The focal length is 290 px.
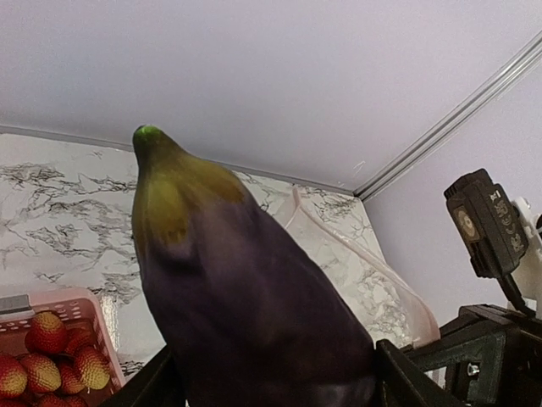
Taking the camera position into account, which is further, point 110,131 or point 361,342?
point 110,131

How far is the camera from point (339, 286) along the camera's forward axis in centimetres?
51.9

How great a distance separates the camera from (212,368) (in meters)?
0.064

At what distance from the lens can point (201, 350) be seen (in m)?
0.064

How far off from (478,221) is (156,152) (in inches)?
5.43

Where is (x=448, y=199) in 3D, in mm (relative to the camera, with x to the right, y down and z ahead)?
(93, -5, 136)

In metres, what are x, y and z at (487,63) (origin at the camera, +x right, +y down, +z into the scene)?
(0.451, -0.311, 0.441)

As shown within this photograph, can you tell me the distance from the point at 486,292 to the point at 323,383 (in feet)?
2.009

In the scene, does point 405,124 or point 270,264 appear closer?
point 270,264

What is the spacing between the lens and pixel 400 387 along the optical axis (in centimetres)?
6.7

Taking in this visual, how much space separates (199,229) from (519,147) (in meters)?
0.672

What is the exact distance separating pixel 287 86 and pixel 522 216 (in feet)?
1.291

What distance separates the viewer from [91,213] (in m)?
0.325

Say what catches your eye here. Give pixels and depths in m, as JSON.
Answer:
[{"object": "purple eggplant", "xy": [246, 297], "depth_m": 0.065}]

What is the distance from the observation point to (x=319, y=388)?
0.218 feet

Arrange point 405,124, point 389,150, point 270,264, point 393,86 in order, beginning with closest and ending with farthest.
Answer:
point 270,264
point 393,86
point 405,124
point 389,150

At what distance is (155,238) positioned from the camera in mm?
62

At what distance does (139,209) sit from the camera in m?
0.065
